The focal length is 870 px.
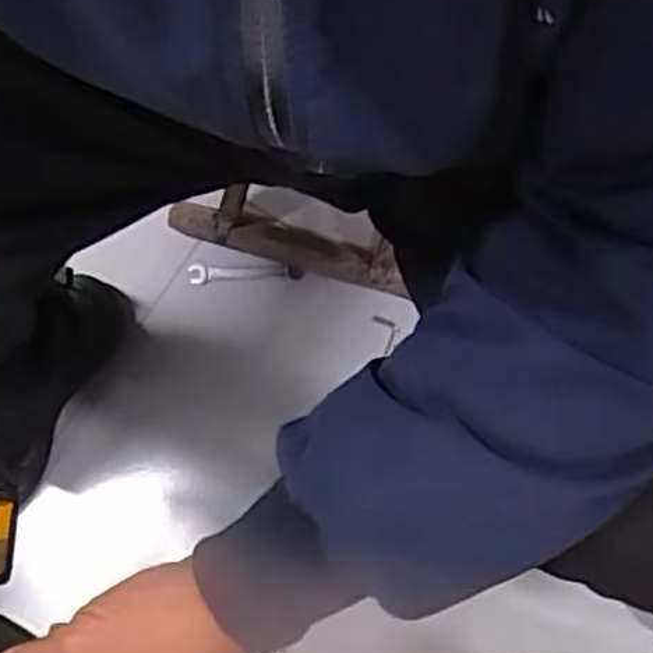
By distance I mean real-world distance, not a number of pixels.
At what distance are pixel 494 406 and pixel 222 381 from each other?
24.17 inches

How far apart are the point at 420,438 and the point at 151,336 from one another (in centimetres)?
62.5

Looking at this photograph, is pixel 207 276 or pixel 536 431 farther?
pixel 207 276

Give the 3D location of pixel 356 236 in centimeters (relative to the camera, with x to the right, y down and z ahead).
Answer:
(3.2, -9.4, 91.4)

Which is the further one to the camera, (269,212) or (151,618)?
(269,212)

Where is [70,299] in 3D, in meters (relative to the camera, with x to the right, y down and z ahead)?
(-0.238, -0.025, 0.816)

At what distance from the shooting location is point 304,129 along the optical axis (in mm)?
312

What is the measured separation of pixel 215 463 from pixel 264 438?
0.180ft

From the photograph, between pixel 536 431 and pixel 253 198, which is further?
pixel 253 198

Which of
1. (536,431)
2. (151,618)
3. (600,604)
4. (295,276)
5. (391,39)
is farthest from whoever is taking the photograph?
(295,276)

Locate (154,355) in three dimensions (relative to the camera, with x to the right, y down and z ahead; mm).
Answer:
(-179, 30, 911)

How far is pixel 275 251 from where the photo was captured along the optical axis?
92.7 cm

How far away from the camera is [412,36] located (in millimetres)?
281

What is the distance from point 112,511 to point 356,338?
346 mm

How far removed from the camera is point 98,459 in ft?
2.901

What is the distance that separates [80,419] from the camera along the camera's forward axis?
88.8 cm

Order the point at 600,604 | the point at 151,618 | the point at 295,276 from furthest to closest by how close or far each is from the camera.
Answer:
1. the point at 295,276
2. the point at 600,604
3. the point at 151,618

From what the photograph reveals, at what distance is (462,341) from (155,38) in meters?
0.162

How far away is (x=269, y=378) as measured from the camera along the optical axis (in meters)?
0.907

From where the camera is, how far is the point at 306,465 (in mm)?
358

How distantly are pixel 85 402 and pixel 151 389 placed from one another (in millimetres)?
66

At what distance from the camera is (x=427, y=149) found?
313 mm

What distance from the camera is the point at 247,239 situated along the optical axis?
930 millimetres
